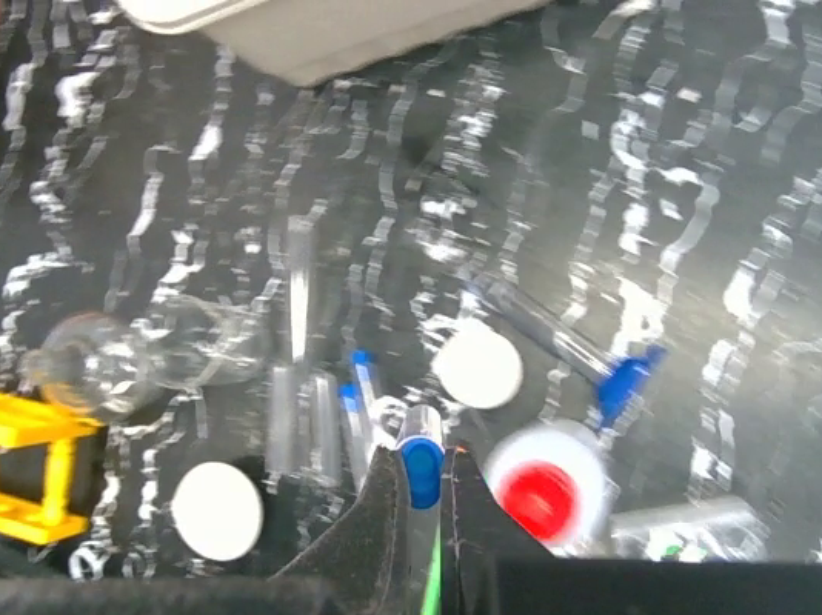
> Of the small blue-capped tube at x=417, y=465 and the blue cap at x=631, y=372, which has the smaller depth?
the small blue-capped tube
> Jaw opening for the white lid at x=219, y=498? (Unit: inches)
roughly 2.6 inches
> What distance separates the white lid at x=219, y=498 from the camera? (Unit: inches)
roughly 17.7 inches
